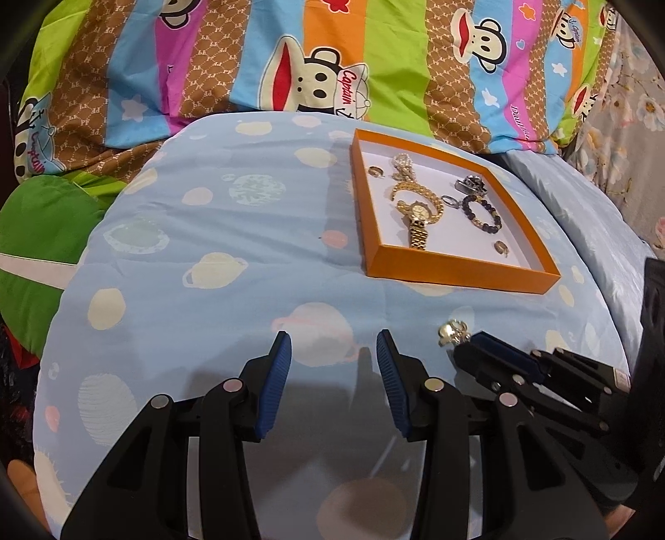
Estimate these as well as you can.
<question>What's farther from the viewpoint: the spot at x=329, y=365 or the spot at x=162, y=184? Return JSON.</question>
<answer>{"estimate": "spot at x=162, y=184"}</answer>
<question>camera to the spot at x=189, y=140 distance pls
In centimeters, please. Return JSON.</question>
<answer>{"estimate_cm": 26.3}</answer>
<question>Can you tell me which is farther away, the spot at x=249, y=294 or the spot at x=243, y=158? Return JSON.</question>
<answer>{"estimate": "spot at x=243, y=158"}</answer>
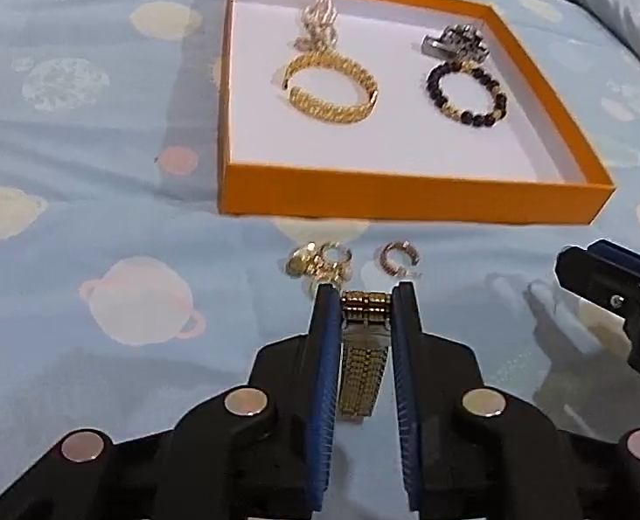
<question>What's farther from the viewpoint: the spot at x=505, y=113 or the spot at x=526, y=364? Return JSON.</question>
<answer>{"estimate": "spot at x=505, y=113"}</answer>
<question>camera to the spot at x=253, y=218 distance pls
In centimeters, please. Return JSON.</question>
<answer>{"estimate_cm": 24.1}</answer>
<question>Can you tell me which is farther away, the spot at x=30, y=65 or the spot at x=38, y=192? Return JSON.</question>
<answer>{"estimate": "spot at x=30, y=65"}</answer>
